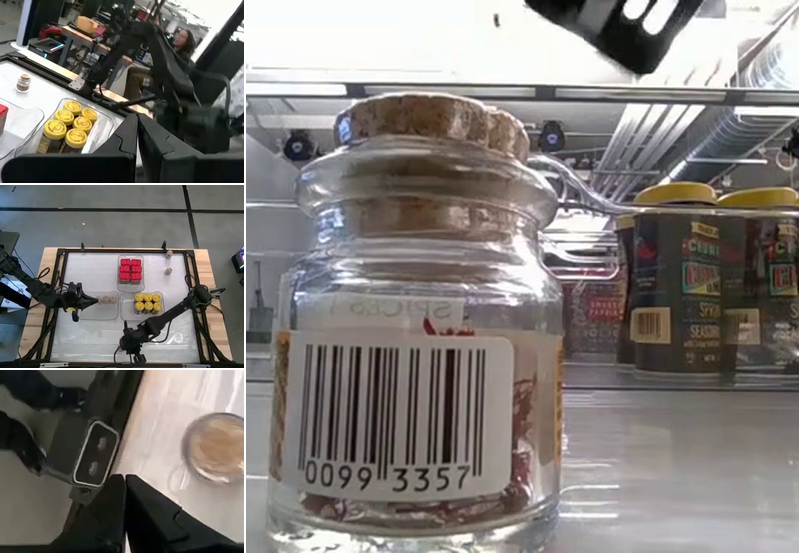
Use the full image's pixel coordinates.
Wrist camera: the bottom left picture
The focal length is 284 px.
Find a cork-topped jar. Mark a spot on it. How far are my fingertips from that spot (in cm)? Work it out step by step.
Where the fingertips would meet: pixel (127, 486), depth ≈ 10.9 cm
Cork-topped jar: pixel (223, 448), depth ≈ 14.3 cm
Forward = object depth - fingertip depth = 14.3 - 10.9 = 3.4 cm
Right of the fingertips ≈ 5.2 cm
Down from the fingertips ≈ -1.3 cm
Distance = √(forward² + right² + down²) = √(3.4² + 5.2² + (-1.3)²) = 6.3 cm
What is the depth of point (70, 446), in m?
0.185
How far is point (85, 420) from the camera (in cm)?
18.4
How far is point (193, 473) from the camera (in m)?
0.202
